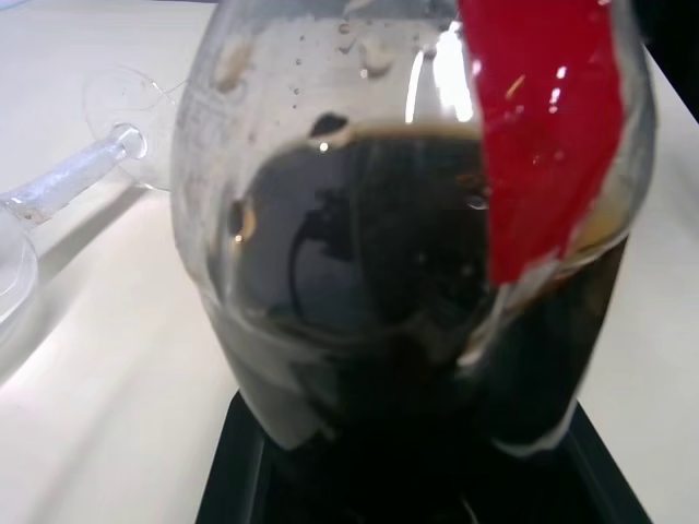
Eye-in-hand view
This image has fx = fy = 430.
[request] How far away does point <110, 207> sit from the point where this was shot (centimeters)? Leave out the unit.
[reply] 25.9
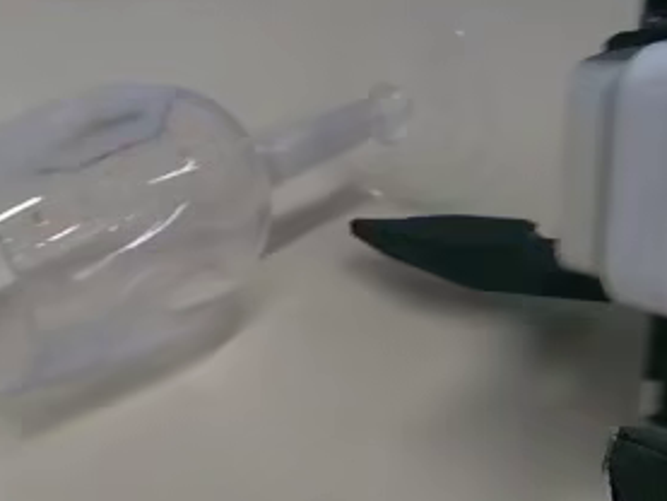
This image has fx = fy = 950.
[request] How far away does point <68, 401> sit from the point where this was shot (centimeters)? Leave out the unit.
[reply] 25.2
